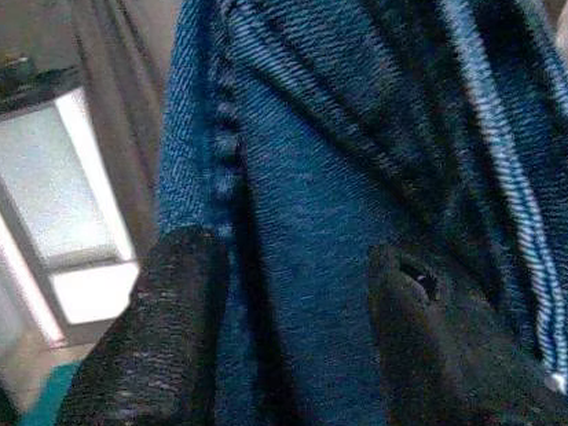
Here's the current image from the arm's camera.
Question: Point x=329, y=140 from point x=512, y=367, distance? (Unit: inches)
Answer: 2.4 inches

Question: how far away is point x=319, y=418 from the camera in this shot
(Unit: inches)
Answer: 4.7 inches

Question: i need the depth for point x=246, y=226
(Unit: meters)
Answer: 0.122 meters

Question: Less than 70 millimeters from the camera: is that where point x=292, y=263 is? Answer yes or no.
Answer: no

